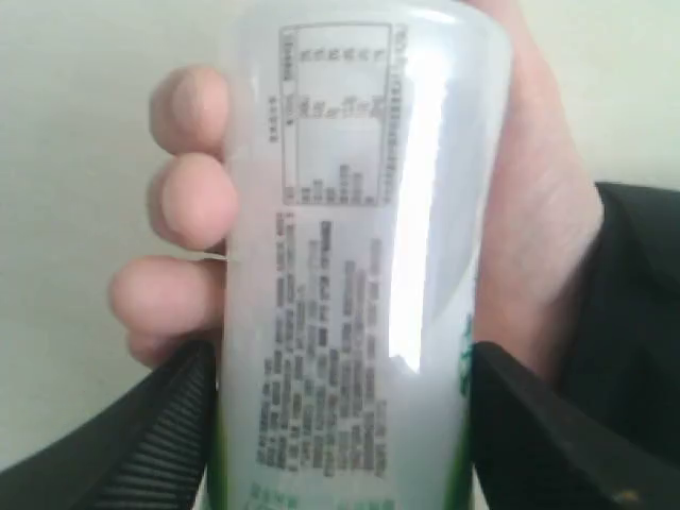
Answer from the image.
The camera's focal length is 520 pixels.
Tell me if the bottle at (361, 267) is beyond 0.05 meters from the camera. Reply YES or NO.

YES

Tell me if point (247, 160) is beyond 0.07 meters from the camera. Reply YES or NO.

YES

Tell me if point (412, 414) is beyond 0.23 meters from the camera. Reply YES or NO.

NO

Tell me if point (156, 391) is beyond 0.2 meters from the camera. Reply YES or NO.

NO

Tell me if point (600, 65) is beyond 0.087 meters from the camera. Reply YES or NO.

YES

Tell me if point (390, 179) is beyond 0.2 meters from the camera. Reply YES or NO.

NO

